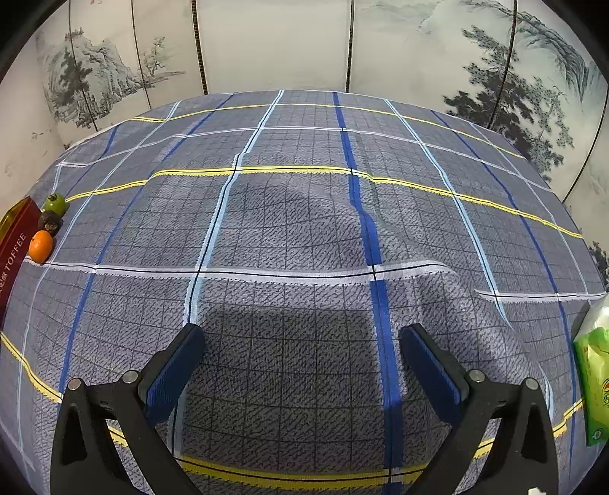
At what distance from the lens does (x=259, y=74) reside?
585mm

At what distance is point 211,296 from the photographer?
124 millimetres

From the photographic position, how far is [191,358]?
0.09 metres

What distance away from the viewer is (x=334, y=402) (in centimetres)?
9.2

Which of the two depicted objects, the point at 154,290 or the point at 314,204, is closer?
the point at 154,290

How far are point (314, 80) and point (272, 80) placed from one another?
13.9 centimetres

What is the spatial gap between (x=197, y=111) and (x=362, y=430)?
1.562 feet

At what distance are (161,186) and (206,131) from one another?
127 mm

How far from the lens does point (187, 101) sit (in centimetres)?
34.8

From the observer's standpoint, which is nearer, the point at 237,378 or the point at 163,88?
the point at 237,378

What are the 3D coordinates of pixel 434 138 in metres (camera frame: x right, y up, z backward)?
(0.189, 0.173, -0.266)

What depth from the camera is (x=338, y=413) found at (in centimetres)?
8.9

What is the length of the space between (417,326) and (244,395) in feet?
0.28

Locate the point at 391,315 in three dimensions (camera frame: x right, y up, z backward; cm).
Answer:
(4.6, -2.9, -11.2)

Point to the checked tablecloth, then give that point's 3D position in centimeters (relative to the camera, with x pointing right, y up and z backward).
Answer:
(286, 236), at (-1.1, 1.4, -14.8)

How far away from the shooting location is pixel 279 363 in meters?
0.10

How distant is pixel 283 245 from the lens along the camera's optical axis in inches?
5.66

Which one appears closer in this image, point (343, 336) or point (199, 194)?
point (343, 336)
